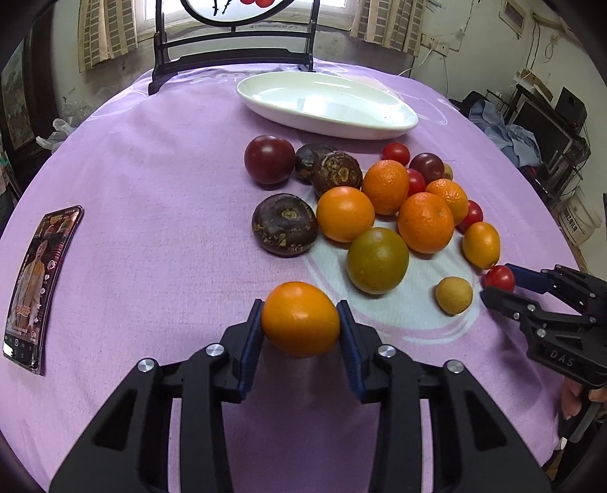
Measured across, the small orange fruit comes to 35 millimeters.
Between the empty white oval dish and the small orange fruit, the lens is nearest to the small orange fruit.
